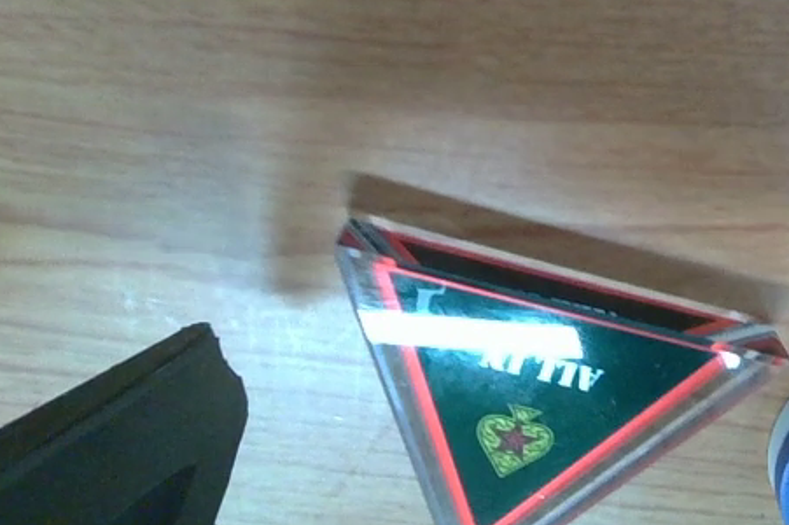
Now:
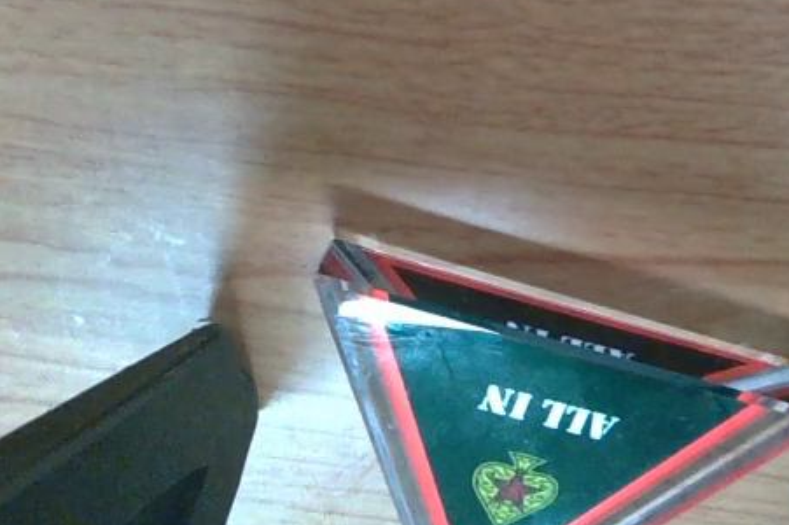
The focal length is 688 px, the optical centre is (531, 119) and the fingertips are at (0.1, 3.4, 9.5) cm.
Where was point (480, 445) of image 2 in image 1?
[481, 397]
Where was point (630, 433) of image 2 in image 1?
[614, 384]
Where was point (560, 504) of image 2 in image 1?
[556, 453]
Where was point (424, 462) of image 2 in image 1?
[433, 415]
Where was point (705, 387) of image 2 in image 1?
[680, 340]
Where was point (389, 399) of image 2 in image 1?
[401, 358]
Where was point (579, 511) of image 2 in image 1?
[573, 459]
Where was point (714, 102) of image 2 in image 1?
[671, 87]
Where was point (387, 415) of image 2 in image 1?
[400, 373]
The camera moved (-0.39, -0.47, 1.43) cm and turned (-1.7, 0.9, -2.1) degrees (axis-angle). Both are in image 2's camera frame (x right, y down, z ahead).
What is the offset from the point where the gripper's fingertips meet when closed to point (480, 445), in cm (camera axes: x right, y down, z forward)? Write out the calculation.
Same point in image 1: (481, 397)
Lens distortion: small
Without the rotation = (481, 397) rotated by (1.7, -0.9, 2.1) degrees = (461, 372)
Shift in y = 372 − 445 = -73 px
Pixels from centre = 372 − 119 = 253 px
Depth = (focal length × move down − pixels from centre × move ahead) ÷ shift = (688 × (-0.47) − 253 × 1.43) ÷ (-73) = (-323.36 − 361.79) ÷ (-73) = -685.15 ÷ (-73) = 9.4 cm
Right of the camera = (x − centre x) × depth ÷ focal length = (480 − 531) × 9.4 ÷ 688 = -0.7 cm
Down from the camera = (y − centre y) × depth ÷ focal length = (445 − 119) × 9.4 ÷ 688 = 4.5 cm
From the fingertips = (right, down, depth) − fingertips = (-0.7, 4.5, 9.4) − (0.1, 3.4, 9.5) = (-0.8, 1.1, -0.1) cm
Between the fingers? yes
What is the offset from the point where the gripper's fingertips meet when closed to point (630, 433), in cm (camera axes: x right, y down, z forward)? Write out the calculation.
Same point in image 1: (614, 384)
Lens distortion: small
Without the rotation = (614, 384) rotated by (1.7, -0.9, 2.1) degrees = (593, 363)
Shift in y = 363 − 433 = -70 px
Pixels from centre = 363 − 119 = 244 px
Depth = (focal length × move down − pixels from centre × move ahead) ÷ shift = (688 × (-0.47) − 244 × 1.43) ÷ (-70) = (-323.36 − 348.92) ÷ (-70) = -672.28 ÷ (-70) = 9.6 cm
Right of the camera = (x − centre x) × depth ÷ focal length = (630 − 531) × 9.6 ÷ 688 = 1.4 cm
Down from the camera = (y − centre y) × depth ÷ focal length = (433 − 119) × 9.6 ÷ 688 = 4.4 cm
From the fingertips = (right, down, depth) − fingertips = (1.4, 4.4, 9.6) − (0.1, 3.4, 9.5) = (1.3, 1.0, 0.1) cm
Between the fingers? yes
